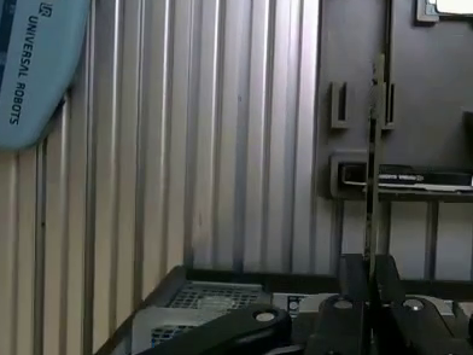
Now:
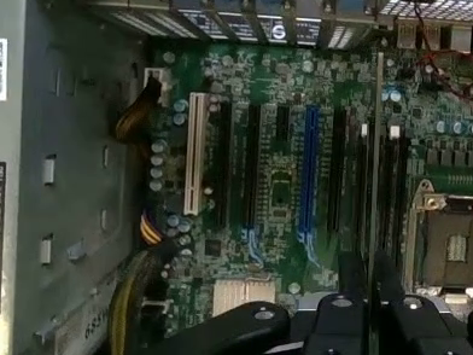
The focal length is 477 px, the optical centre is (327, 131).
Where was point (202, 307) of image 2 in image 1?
out of view
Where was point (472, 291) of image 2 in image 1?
out of view
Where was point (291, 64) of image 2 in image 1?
hidden
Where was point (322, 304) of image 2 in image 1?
on the gripper
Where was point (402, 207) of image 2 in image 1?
out of view
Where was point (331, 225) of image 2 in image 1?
out of view
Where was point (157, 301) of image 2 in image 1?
out of view
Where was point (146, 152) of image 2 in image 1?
out of view
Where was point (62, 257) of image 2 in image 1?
out of view
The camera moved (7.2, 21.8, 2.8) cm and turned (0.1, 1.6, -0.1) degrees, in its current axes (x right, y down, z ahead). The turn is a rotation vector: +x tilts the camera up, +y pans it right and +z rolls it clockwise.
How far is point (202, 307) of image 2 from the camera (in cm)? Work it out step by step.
Match in image 1: out of view, so can't triangulate
Depth by eye ≈ 35.1 cm
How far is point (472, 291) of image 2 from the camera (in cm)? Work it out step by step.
Match in image 1: out of view, so can't triangulate
Depth by eye ≈ 36.3 cm
